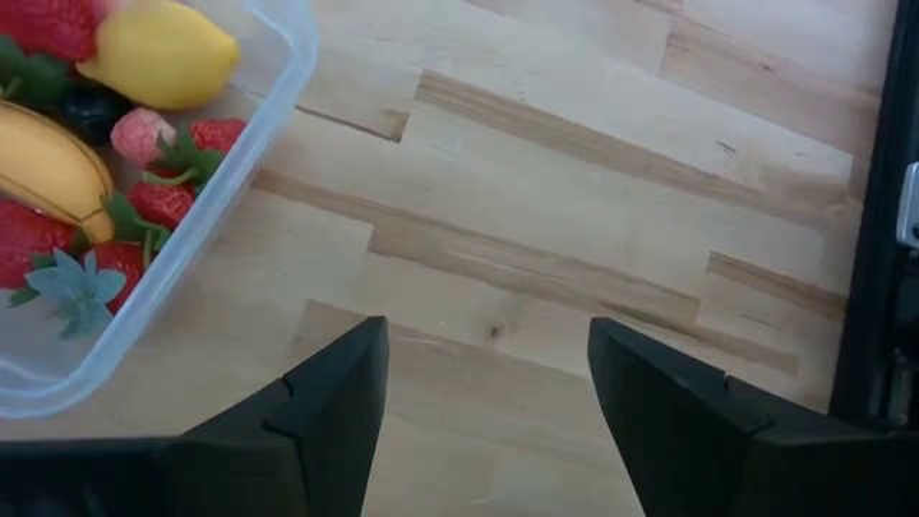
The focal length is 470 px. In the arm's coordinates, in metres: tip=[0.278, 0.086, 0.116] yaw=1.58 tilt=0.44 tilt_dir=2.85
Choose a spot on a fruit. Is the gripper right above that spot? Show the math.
Fruit: at (167, 58)
Spot straight below the gripper: (445, 311)
Offset right in the picture ≈ -0.118 m
Offset up in the picture ≈ 0.105 m
Picture right, in the arm's axes = (cos(yaw), sin(yaw)) = (cos(1.58), sin(1.58)) = (-0.009, 1.000)
Picture up, in the arm's axes = (-sin(yaw), cos(yaw)) = (-1.000, -0.009)
Move = offset right · picture right + offset up · picture up = -0.118 · (-0.009, 1.000) + 0.105 · (-1.000, -0.009) = (-0.104, -0.119) m
New position = tip + move = (0.278, 0.086) + (-0.104, -0.119) = (0.174, -0.033) m
Distance to move = √((-0.104)² + (-0.119)²) = 0.158 m
Lined up (within 0.02 m)? 0.158 ≥ 0.02, so no
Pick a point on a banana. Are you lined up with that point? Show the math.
Banana: at (55, 177)
Spot straight below the gripper: (445, 311)
Offset right in the picture ≈ -0.157 m
Offset up in the picture ≈ 0.055 m
Picture right, in the arm's axes = (cos(yaw), sin(yaw)) = (cos(1.58), sin(1.58)) = (-0.009, 1.000)
Picture up, in the arm's axes = (-sin(yaw), cos(yaw)) = (-1.000, -0.009)
Move = offset right · picture right + offset up · picture up = -0.157 · (-0.009, 1.000) + 0.055 · (-1.000, -0.009) = (-0.054, -0.157) m
New position = tip + move = (0.278, 0.086) + (-0.054, -0.157) = (0.224, -0.071) m
Distance to move = √((-0.054)² + (-0.157)²) = 0.166 m
Lined up (within 0.02 m)? 0.166 ≥ 0.02, so no
